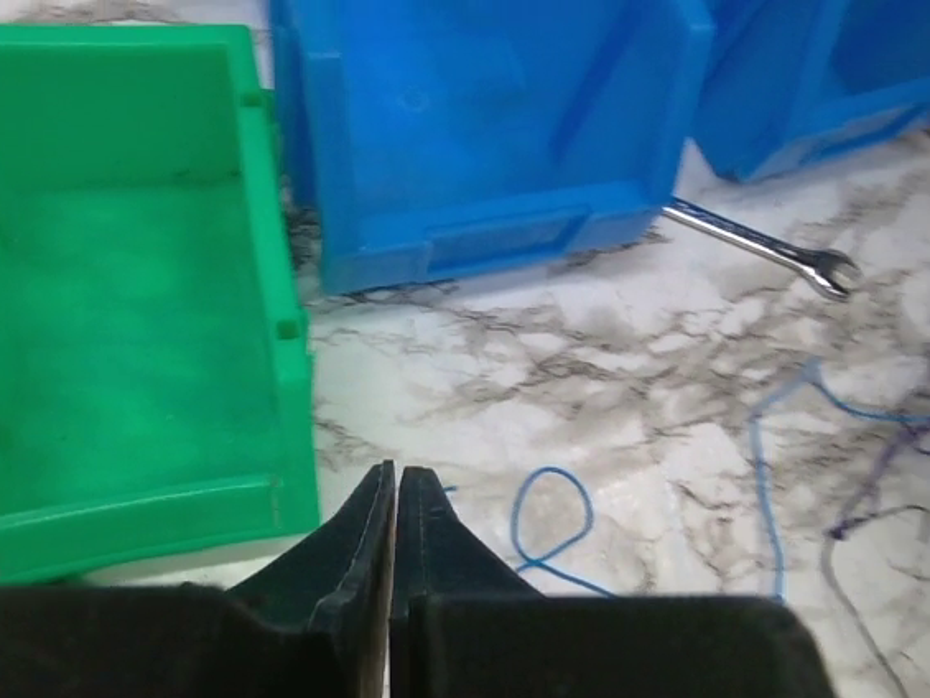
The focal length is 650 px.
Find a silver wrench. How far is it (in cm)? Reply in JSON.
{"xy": [833, 275], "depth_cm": 35.3}
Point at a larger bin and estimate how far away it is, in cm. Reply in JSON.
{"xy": [815, 81], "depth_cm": 28.7}
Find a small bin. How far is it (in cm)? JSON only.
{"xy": [106, 361], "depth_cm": 26.1}
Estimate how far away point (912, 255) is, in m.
0.371
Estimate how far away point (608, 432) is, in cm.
29.7
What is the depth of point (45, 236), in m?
0.271
